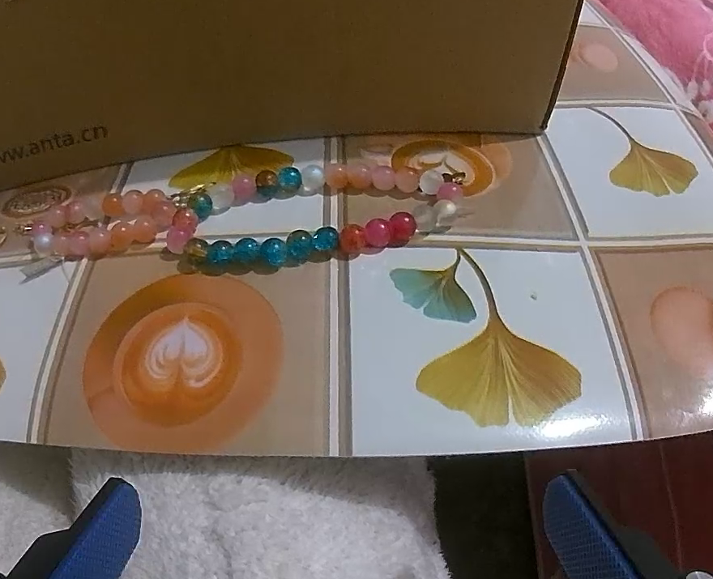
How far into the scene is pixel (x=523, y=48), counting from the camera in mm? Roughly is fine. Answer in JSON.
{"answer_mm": 132}

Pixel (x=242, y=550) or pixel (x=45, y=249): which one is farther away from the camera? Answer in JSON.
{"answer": "pixel (x=45, y=249)"}

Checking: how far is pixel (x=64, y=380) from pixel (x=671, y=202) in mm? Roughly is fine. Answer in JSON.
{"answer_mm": 184}

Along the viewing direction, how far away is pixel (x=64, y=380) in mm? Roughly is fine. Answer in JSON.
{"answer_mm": 105}

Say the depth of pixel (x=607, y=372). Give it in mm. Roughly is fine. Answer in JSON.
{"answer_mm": 106}

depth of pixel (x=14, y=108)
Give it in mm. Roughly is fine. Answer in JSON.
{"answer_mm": 126}

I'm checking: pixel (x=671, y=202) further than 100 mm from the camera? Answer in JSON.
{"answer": true}

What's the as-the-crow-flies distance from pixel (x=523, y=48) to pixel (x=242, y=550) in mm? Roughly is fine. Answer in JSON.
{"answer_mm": 154}

